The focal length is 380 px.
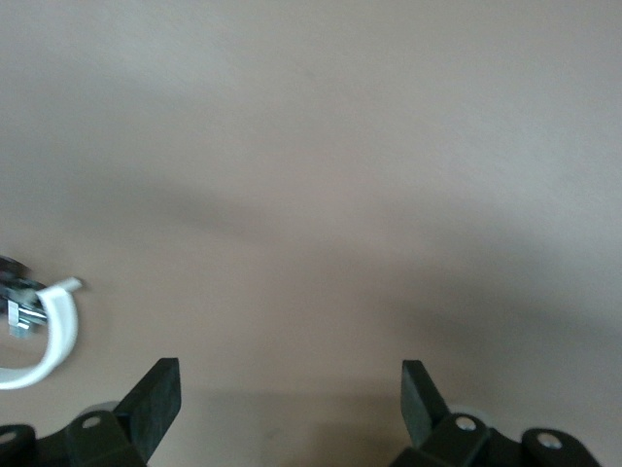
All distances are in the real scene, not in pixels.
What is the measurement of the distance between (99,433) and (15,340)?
403mm

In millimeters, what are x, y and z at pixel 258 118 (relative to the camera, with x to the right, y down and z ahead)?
(-49, -105, 331)

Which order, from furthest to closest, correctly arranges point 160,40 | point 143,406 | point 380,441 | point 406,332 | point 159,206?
point 380,441, point 406,332, point 159,206, point 160,40, point 143,406

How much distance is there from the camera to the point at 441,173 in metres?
0.34

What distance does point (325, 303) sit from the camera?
37.9 centimetres

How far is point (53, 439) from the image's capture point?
105mm

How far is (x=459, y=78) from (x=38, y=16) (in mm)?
356

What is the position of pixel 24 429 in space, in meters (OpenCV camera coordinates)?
(-0.078, 0.051, 0.100)

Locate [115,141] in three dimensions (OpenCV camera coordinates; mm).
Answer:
(-180, -87, 339)

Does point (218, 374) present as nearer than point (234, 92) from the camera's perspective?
No

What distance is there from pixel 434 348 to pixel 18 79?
18.27 inches

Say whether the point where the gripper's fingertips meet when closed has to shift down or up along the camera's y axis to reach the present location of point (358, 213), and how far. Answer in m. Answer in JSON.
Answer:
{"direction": "up", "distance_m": 0.085}

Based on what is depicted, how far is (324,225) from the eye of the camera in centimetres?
35.6

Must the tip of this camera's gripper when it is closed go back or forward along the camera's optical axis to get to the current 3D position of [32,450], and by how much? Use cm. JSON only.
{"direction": "back", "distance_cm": 6.6}

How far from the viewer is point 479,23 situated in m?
0.30

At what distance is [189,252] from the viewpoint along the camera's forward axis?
36.8 cm

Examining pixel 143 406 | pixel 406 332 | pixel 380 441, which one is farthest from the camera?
pixel 380 441

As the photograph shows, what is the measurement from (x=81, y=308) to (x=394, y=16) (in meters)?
0.41

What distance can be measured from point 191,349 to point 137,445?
293mm

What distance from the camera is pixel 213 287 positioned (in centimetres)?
37.7

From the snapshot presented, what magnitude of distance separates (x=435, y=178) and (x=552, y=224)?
121 millimetres

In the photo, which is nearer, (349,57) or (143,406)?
(143,406)

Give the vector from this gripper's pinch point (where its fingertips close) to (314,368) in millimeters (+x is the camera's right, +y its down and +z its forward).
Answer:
(11, 77, 237)

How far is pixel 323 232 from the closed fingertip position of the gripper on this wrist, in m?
0.21

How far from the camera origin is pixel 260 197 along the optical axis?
351 millimetres

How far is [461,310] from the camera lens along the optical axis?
0.38 meters

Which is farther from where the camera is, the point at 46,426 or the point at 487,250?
the point at 46,426
